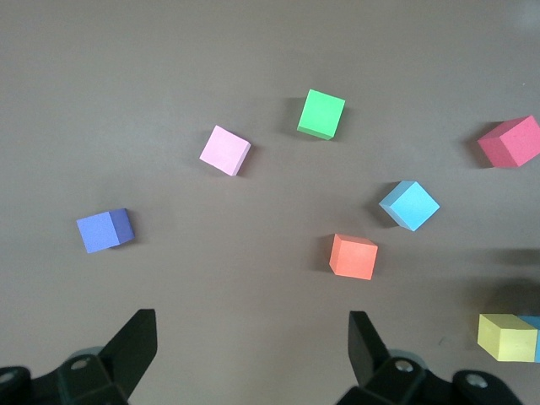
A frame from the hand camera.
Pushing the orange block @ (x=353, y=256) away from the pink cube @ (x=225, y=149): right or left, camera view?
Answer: right
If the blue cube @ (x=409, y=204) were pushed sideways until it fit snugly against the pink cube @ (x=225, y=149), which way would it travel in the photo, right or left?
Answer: left
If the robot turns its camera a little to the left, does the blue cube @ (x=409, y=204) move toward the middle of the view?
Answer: no
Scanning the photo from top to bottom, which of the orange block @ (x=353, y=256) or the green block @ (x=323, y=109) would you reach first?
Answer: the green block
